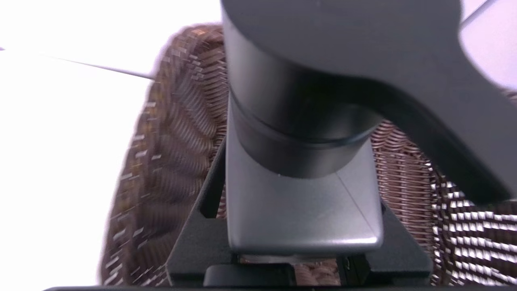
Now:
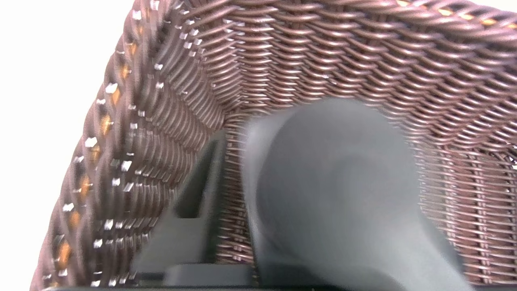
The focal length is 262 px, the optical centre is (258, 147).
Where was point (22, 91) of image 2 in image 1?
[49, 106]
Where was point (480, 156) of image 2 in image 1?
[404, 156]
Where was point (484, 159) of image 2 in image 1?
[406, 158]
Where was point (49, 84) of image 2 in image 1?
[71, 101]
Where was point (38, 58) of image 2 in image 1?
[62, 80]
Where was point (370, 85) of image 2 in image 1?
hidden
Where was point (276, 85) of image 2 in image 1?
hidden
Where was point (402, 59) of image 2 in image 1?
hidden
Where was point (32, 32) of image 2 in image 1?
[57, 59]
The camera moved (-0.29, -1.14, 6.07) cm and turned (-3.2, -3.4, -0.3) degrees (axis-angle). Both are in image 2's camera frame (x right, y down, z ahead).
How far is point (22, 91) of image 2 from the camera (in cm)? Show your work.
Match in image 1: (49, 106)
Lens distortion: small
Corrected for the turn = (49, 106) rotated by (3.2, 3.4, 0.3) degrees = (72, 92)
Parallax in x = 72 - 22 = 50 px
Pixels from centre = 72 - 258 = -186 px
Depth = (focal length * move right - pixels from centre * move ahead) / parallax = (262 * (-0.29) - (-186) * 6.07) / 50 = (-75.98 - (-1129.02)) / 50 = 1053.04 / 50 = 21.1 cm
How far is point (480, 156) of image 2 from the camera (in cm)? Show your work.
Match in image 1: (404, 156)
Lens distortion: small
Corrected for the turn = (404, 156) rotated by (3.2, 3.4, 0.3) degrees = (425, 142)
Parallax in x = 425 - 480 = -55 px
Pixels from centre = 425 - 258 = 167 px
Depth = (focal length * move right - pixels from centre * move ahead) / parallax = (262 * (-0.29) - 167 * 6.07) / (-55) = (-75.98 - 1013.69) / (-55) = -1089.67 / (-55) = 19.8 cm
